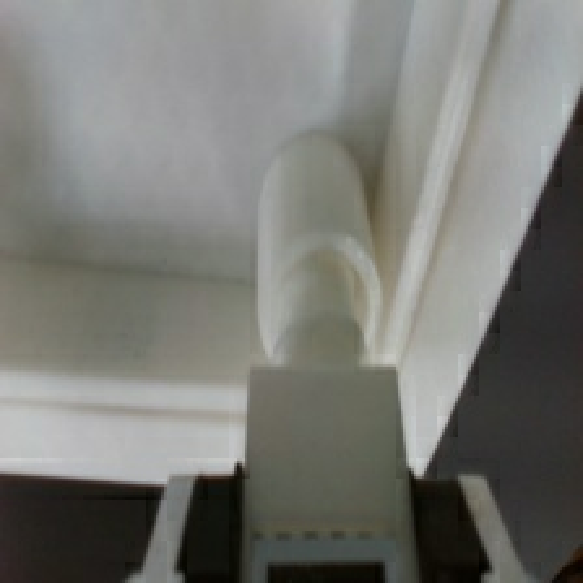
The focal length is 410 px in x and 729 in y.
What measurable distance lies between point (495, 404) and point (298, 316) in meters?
0.133

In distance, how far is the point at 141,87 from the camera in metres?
0.114

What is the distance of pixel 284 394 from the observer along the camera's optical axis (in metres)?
0.075

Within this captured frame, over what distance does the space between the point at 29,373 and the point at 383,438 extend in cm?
10.1

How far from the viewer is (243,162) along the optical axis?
0.410 ft

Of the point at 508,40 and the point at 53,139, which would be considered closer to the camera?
the point at 508,40

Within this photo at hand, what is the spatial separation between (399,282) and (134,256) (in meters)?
0.085

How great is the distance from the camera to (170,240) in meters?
0.134

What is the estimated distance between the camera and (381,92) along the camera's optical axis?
4.69 inches

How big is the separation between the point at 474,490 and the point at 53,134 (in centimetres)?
11.8

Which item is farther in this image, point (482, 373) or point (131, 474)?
point (482, 373)

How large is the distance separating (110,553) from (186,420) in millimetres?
115

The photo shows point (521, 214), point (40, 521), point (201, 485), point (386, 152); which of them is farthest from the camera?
point (40, 521)

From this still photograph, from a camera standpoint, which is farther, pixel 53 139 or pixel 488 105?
pixel 53 139

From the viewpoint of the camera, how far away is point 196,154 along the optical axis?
0.123 m

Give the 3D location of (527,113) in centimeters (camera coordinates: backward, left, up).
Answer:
(-9.3, -5.2, 2.2)

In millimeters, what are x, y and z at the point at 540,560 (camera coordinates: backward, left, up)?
(-247, -147, -93)

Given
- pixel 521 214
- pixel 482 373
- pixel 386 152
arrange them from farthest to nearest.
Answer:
pixel 482 373, pixel 386 152, pixel 521 214

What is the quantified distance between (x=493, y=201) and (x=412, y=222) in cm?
1.9

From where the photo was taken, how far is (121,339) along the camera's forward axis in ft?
0.411

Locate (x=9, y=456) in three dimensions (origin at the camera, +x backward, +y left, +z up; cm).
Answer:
(-12.7, 8.9, -3.0)

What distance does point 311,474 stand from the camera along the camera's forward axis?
2.84 inches

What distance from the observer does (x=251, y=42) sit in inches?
4.39
